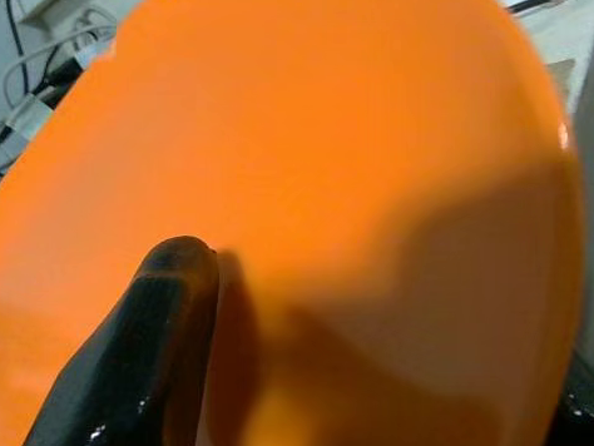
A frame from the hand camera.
Question: Can you tell how far point (424, 271) is from the camera? Round it.
Answer: ~3 in

Question: Depth comparison between point (82, 371) and point (330, 218): which is farther?
Answer: point (330, 218)

Question: Depth of point (533, 174) from the viewer? Round it.
Answer: ~3 in

Question: Estimate, in the real 3D scene, the distance from point (533, 174) to point (402, 241). Round it.
Answer: ~1 in

Question: How far off is point (82, 371) from point (424, 271)? Round it.
Answer: ~2 in

Question: What depth does the camera see point (402, 241) at? Round it.
Answer: ~3 in

